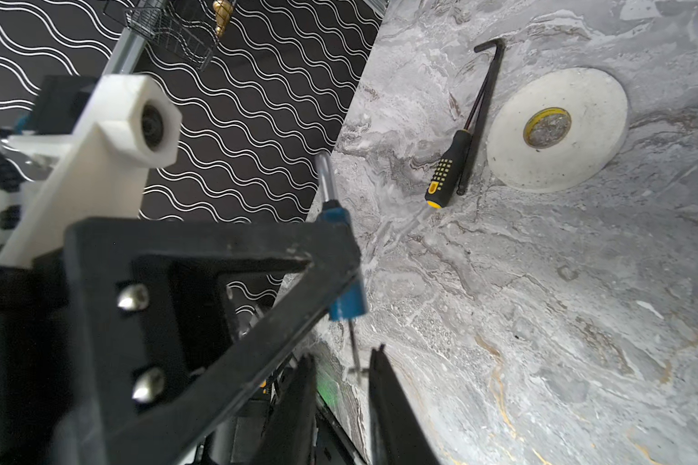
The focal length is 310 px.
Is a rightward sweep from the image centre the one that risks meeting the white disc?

yes

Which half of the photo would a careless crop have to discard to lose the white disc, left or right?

right

